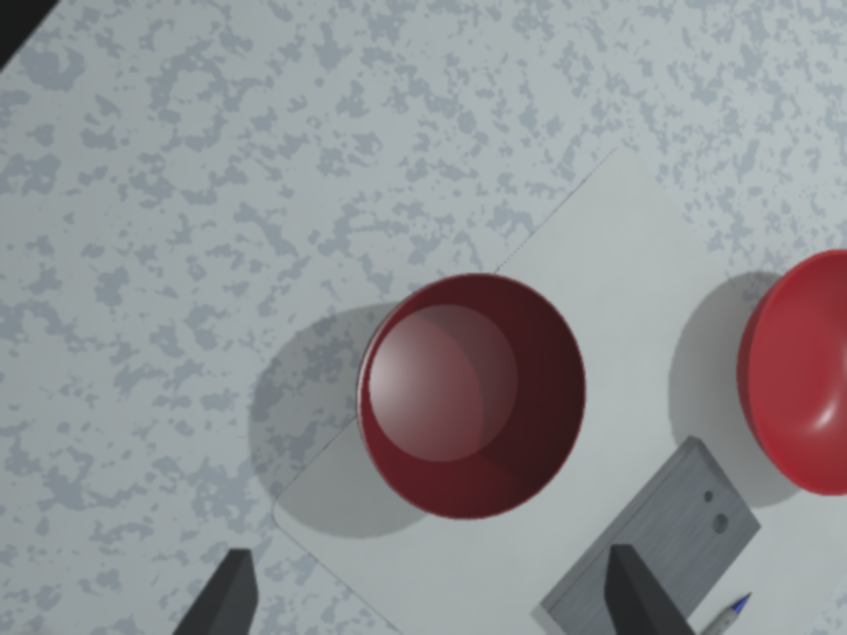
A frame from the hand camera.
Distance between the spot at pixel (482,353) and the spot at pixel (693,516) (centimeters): 15.7
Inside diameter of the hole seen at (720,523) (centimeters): 1.2
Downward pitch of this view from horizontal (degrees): 73
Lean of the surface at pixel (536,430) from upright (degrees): 19
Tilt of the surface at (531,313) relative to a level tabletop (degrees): 76
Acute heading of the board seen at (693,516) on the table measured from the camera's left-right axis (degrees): 40
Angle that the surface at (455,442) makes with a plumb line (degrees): 90
